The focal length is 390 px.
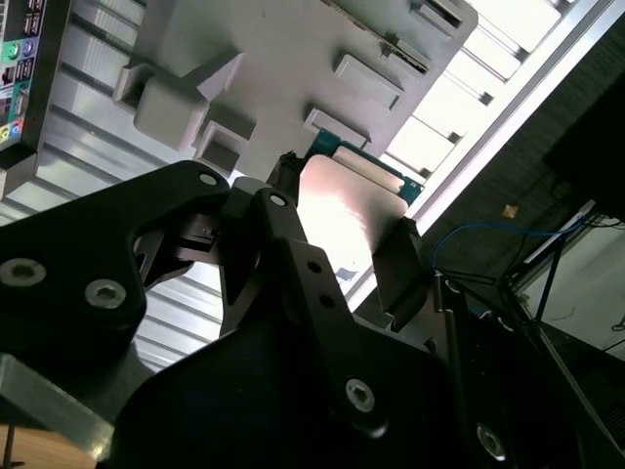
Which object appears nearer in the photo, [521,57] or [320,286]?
[320,286]

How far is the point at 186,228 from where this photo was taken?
10.3 cm

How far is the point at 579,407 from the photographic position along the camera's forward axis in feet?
0.298

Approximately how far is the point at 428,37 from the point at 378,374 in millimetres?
289

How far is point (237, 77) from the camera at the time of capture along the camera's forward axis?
0.306 m

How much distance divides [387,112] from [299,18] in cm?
9.9

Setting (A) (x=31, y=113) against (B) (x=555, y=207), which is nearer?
(A) (x=31, y=113)

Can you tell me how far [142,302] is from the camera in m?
0.066

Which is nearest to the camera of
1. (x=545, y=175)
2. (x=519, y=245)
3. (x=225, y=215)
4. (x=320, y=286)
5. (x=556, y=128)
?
(x=320, y=286)

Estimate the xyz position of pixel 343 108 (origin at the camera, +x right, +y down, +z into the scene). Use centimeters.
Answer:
(2.6, -10.2, 31.8)

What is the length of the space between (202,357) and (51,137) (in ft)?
1.195

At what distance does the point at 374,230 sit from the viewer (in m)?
0.152

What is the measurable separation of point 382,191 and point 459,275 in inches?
54.08

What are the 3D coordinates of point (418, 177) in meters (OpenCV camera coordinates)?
(0.099, -0.052, 0.359)

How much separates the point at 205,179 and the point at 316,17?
0.747ft

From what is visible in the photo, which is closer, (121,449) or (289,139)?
(121,449)

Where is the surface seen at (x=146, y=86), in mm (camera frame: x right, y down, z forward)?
(-78, -69, 181)

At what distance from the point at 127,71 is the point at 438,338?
10.85 inches

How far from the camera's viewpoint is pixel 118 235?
0.251 feet

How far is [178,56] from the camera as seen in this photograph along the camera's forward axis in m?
0.299

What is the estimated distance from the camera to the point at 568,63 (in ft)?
0.993

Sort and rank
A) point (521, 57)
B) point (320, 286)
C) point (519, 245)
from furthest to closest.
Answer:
point (519, 245) > point (521, 57) > point (320, 286)

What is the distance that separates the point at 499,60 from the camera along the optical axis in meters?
0.302
